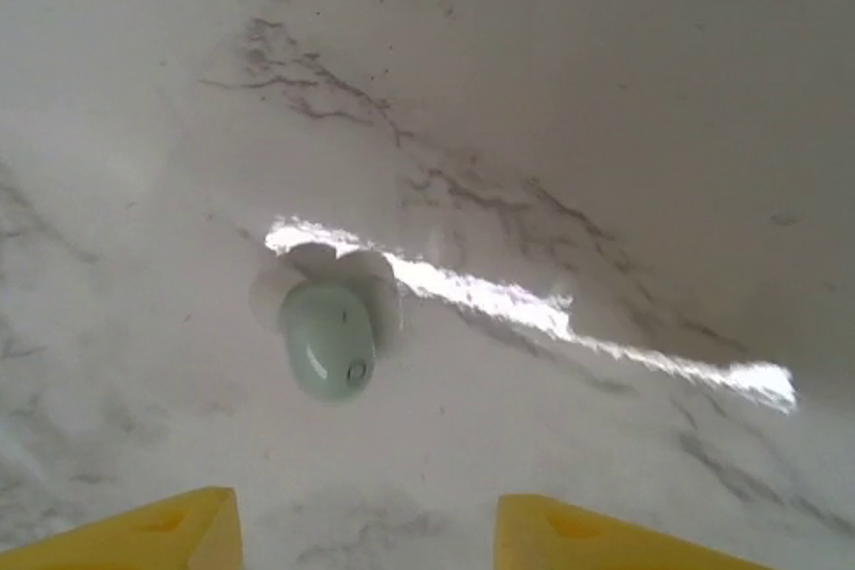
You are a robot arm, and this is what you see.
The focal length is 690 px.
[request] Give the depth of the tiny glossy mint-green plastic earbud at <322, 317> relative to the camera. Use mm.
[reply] about 117mm
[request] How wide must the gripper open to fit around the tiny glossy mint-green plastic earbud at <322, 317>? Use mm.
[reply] about 16mm
